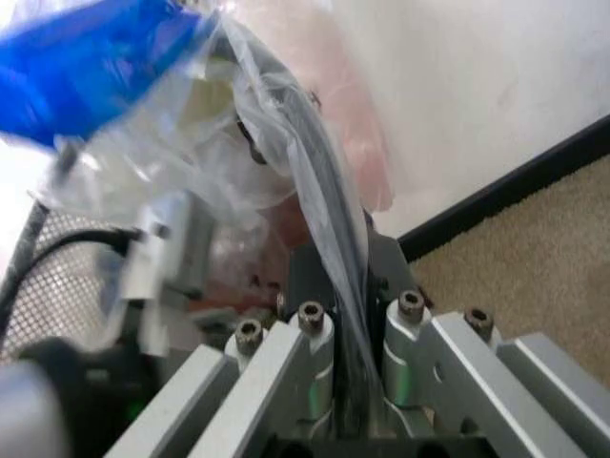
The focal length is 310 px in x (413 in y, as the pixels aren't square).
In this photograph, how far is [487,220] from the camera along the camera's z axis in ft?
1.713

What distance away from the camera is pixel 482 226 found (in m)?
0.522

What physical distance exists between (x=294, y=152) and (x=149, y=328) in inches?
3.67

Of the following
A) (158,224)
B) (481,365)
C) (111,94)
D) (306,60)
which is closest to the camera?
(481,365)

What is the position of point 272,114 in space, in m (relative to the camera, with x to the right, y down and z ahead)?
(-0.011, -0.031, 0.108)

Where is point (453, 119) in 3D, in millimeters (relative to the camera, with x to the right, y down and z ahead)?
(217, -120, 444)

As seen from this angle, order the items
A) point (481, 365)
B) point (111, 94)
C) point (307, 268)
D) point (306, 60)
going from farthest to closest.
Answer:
point (306, 60) → point (111, 94) → point (307, 268) → point (481, 365)

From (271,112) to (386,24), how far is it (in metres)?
0.335

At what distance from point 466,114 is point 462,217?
13.6 centimetres

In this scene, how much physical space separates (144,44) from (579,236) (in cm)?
56.2

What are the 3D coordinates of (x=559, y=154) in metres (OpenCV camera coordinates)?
(0.401, -0.090, 0.480)

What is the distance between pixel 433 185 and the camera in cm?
49.3

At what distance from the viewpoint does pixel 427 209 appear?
0.514 metres

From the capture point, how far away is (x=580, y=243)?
17.14 inches

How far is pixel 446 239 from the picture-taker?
0.538 meters

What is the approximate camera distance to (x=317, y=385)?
8.9 centimetres

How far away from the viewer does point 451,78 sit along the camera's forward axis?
416mm

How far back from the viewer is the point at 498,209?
51.6 centimetres

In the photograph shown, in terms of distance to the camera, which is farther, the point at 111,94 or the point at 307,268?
the point at 111,94

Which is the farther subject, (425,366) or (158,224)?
(158,224)

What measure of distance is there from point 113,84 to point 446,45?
1.289ft

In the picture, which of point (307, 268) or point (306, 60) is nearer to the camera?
point (307, 268)

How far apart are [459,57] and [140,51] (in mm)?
400
